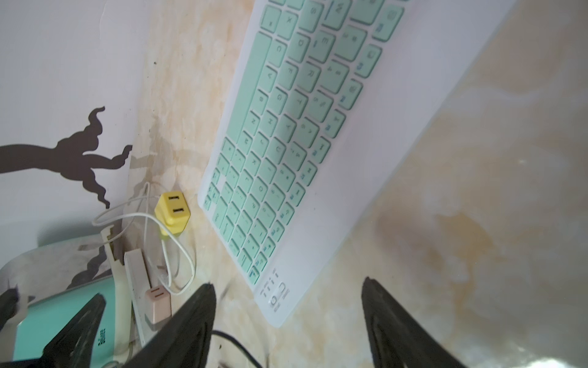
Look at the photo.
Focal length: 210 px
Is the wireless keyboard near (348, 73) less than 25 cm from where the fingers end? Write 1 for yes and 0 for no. 1
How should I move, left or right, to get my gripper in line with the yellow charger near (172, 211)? left
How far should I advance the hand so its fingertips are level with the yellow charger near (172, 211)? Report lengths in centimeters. 14.9 cm
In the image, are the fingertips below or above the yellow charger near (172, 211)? below
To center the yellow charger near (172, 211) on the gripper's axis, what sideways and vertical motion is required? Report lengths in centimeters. left 14.5 cm, then down 6.3 cm
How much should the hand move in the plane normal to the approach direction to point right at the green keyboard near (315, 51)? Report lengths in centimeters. right 1.7 cm, then up 9.6 cm
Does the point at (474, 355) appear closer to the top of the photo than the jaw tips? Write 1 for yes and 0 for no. 0
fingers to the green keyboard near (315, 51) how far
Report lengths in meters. 0.134 m
